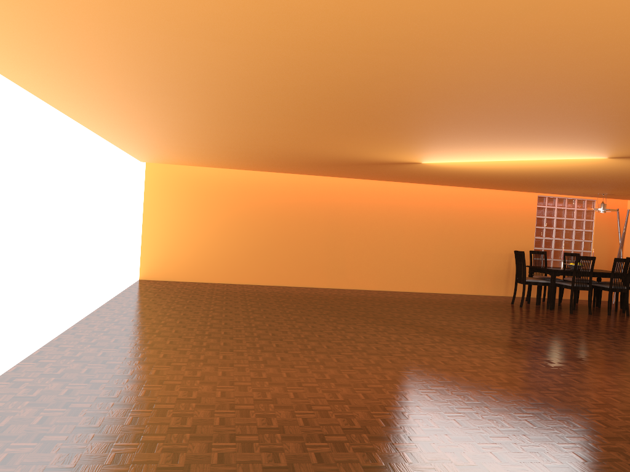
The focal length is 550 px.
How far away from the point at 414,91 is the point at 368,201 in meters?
5.90

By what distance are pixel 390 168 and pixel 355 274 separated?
2624 mm

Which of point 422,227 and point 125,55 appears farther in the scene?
point 422,227

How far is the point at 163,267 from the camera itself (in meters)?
8.19

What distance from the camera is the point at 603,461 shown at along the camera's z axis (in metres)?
2.52

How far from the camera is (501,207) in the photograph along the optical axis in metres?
9.00

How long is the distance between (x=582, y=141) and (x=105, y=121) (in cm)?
360

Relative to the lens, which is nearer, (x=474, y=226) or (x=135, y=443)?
(x=135, y=443)

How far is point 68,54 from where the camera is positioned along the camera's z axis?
8.18 ft

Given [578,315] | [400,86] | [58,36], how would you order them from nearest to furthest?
[58,36] → [400,86] → [578,315]

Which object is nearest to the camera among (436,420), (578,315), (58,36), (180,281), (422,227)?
(58,36)

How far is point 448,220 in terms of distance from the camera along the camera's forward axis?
29.1 feet

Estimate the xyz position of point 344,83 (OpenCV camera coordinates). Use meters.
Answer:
(0.15, -0.75, 2.69)

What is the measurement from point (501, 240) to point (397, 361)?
549 centimetres

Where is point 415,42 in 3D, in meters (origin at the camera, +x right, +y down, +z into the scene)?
(0.38, -0.72, 2.04)

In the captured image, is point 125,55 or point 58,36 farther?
point 125,55

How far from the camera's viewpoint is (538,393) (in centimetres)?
355

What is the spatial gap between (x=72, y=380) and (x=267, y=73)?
210cm

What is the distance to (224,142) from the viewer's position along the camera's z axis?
5.09m

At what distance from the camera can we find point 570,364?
14.5 ft

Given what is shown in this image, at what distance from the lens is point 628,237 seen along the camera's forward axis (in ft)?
30.5

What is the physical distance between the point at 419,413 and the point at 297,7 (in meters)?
2.22

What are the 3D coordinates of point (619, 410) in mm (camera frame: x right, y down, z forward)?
(1851, 1059, 3312)
